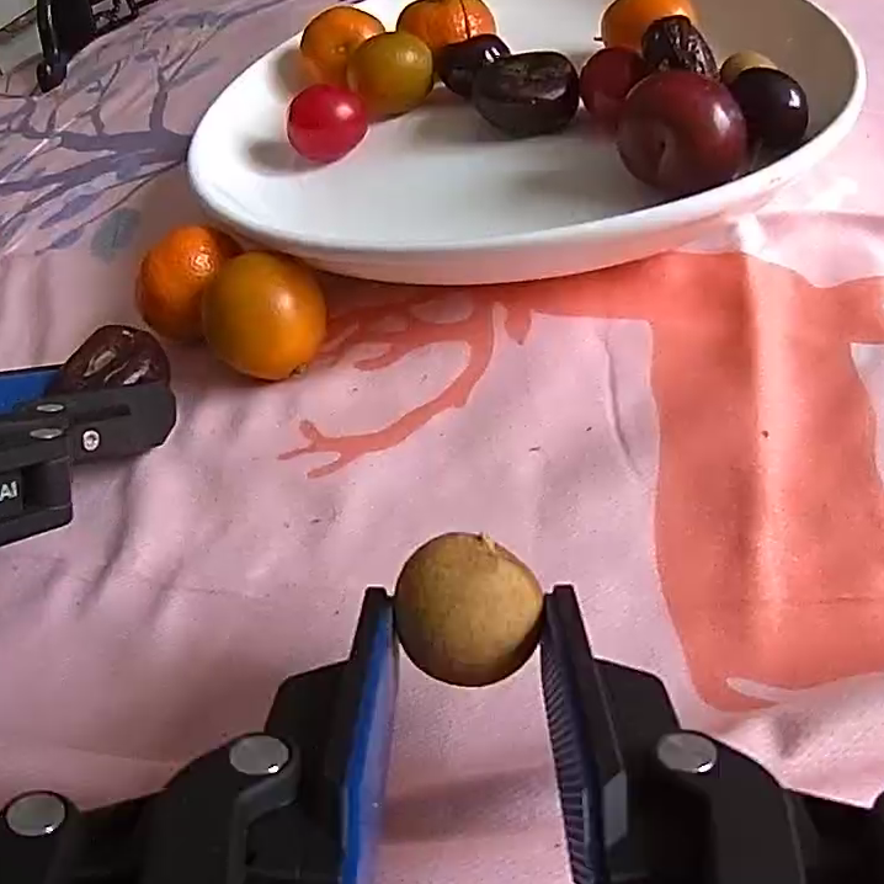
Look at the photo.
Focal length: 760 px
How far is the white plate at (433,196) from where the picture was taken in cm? 25.4 cm or so.
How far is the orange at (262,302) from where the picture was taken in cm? 19.9 cm or so.
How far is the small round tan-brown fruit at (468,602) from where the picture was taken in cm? 11.1 cm or so.
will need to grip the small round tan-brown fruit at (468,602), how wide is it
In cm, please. Something like 2.2 cm.
